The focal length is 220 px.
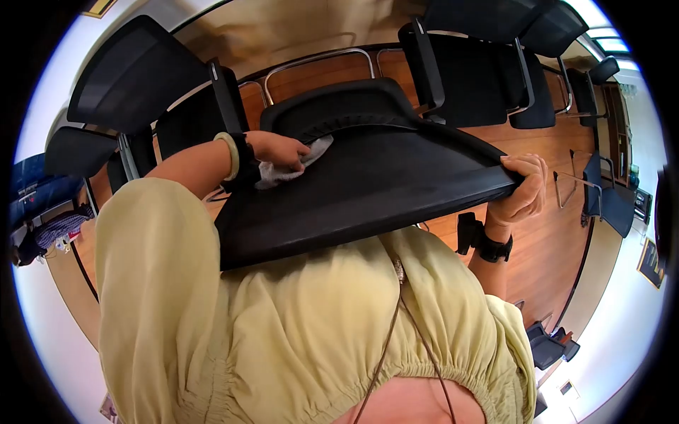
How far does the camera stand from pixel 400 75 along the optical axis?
3.376 ft

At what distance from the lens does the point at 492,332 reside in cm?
15.1

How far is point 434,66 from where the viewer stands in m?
0.515

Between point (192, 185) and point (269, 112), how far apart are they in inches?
17.76

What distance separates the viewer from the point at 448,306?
0.164 m

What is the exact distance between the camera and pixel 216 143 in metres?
0.230

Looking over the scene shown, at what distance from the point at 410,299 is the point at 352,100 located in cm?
55.9

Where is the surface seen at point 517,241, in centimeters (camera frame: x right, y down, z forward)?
(169.1, 21.6, 156.5)

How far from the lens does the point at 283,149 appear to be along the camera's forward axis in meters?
0.333

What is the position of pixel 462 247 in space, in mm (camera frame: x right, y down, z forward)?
(198, 45, 312)

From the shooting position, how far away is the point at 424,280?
18.9 centimetres

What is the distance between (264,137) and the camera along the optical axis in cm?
30.6

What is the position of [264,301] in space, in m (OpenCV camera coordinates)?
(-0.058, 0.062, 0.151)

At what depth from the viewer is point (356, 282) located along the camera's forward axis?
0.525ft
